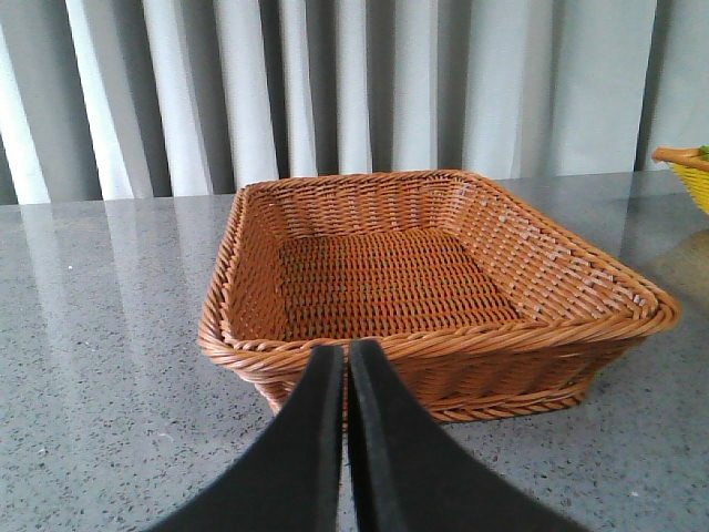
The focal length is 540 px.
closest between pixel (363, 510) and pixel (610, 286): Pixel (363, 510).
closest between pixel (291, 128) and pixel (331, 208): Pixel (331, 208).
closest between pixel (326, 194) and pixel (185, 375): Pixel (185, 375).
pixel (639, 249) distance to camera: 52.7 centimetres.
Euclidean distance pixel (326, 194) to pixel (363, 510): 47.4 centimetres.
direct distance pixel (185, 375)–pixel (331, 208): 24.9 centimetres.
